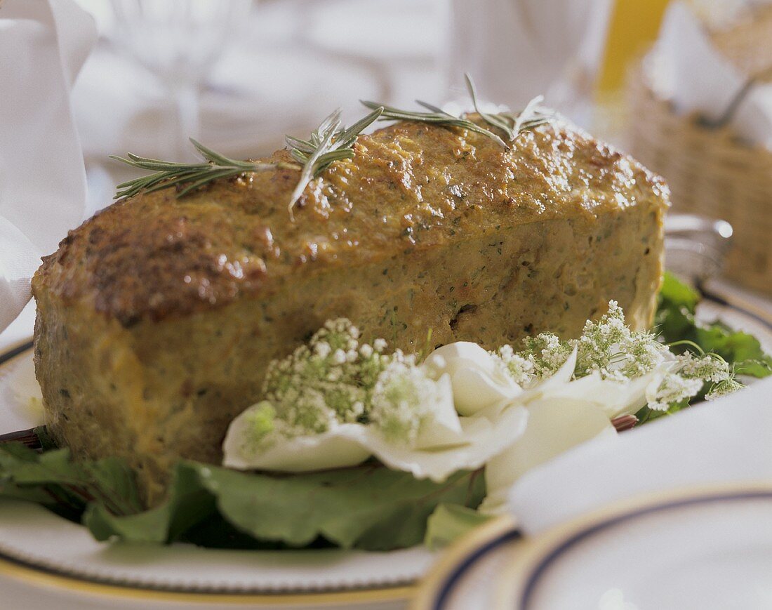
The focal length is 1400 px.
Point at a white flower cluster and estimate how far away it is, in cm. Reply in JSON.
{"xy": [458, 401], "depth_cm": 46.4}
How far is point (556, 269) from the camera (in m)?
0.519
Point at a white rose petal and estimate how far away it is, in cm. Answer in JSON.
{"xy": [455, 454], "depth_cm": 43.4}
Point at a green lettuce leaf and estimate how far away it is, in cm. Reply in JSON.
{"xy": [294, 508], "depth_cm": 42.3}
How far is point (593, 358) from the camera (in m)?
0.493
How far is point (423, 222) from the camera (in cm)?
47.9
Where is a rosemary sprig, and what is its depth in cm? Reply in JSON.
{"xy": [464, 123], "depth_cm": 52.2}
